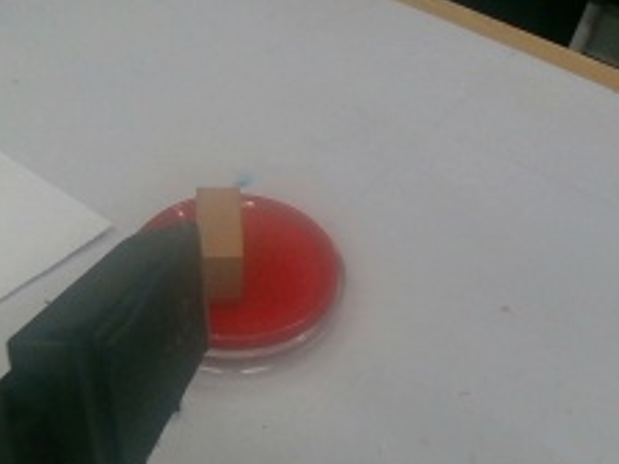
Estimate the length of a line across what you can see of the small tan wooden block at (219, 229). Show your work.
Actual size ≈ 3.9 cm
Opposite edges: (219, 189), (219, 299)
Size in the image = 299 - 189 = 110 px
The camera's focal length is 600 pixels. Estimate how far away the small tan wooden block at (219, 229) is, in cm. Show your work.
Depth = focal length · actual size / size in the image = 600 · 3.9 / 110 = 21.3 cm
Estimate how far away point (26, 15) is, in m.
0.351
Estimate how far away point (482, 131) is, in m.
0.358
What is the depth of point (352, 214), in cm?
27.6
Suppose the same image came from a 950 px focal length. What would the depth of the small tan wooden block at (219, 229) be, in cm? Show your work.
Depth = focal length · actual size / size in the image = 950 · 3.9 / 110 = 33.7 cm
